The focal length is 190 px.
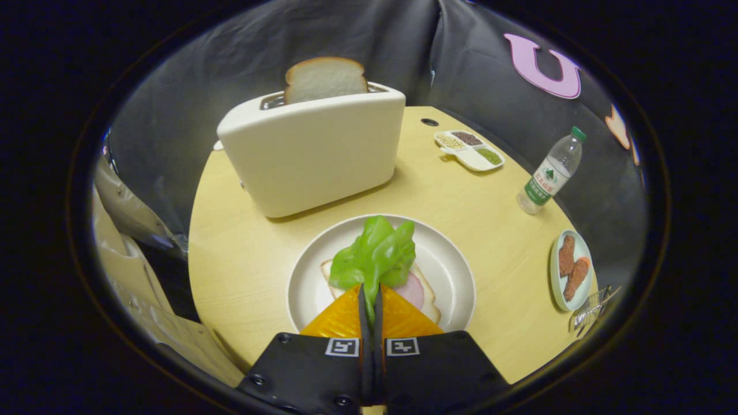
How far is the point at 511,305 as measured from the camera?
7.22 inches

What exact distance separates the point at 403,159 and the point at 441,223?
0.163 m

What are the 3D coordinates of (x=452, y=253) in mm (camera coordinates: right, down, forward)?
(89, 52, 201)

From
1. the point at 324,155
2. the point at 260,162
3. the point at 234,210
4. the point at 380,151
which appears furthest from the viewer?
the point at 234,210

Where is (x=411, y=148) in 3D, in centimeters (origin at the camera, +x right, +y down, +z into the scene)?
(7.8, -15.9, 36.7)

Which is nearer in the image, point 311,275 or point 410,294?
point 410,294

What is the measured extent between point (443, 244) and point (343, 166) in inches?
6.09

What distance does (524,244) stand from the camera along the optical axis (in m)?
0.244

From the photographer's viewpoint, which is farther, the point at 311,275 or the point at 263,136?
the point at 311,275

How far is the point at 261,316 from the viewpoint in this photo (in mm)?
164

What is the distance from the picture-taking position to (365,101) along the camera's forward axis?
0.146 m

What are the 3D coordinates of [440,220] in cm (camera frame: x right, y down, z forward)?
(9.5, 0.9, 26.3)

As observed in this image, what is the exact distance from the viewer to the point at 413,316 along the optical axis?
0.092m

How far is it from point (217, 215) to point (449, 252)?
36.3 cm

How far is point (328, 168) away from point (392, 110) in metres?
0.100

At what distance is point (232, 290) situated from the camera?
17.7 centimetres

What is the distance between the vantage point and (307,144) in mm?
160

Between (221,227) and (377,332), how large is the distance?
295 millimetres

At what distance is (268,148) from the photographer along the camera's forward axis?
0.470ft

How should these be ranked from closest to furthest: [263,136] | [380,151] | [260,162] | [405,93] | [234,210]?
[263,136] < [260,162] < [380,151] < [234,210] < [405,93]

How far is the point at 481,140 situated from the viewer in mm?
401

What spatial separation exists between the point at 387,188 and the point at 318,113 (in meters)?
0.180

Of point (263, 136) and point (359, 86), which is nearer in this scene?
point (263, 136)
